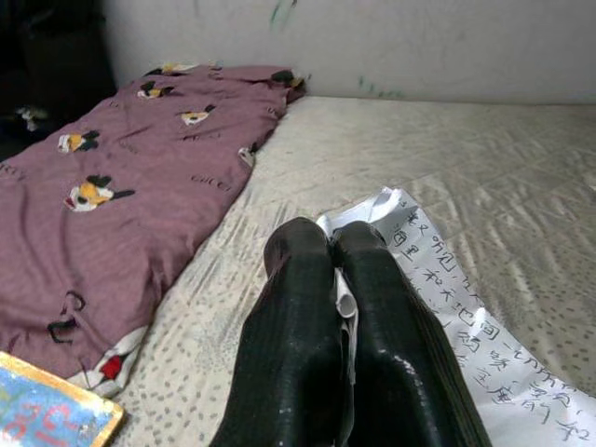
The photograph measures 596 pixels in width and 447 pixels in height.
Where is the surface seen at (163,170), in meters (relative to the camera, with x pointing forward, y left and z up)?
(0.858, 0.305, 0.113)

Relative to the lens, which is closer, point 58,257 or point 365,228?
point 365,228

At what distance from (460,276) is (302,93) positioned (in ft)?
4.40

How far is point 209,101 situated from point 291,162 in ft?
1.47

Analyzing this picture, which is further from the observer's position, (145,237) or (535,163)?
(535,163)

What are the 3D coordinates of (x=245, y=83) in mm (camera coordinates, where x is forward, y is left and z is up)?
(1296, 180, 470)

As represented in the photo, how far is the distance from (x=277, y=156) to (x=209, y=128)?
0.23m

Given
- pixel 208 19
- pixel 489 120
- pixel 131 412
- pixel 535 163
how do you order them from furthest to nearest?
pixel 208 19
pixel 489 120
pixel 535 163
pixel 131 412

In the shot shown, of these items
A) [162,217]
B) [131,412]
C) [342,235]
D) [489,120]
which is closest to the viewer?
[342,235]

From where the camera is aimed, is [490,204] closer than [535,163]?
Yes

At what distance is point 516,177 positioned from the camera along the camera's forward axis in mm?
853

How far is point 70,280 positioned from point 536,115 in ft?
4.29

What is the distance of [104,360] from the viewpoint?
1.503 feet

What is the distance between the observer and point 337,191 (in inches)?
31.98

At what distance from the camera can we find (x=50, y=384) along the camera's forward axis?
424 mm

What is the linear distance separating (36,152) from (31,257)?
1.599ft

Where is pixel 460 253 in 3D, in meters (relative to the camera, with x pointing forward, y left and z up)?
(0.635, -0.273, -0.056)

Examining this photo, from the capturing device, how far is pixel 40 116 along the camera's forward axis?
4.076 feet

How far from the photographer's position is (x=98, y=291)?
532mm

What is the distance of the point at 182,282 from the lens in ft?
1.93

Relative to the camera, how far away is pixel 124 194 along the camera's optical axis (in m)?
0.78

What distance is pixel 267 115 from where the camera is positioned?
3.670 feet

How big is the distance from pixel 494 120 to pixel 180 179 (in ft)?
3.07
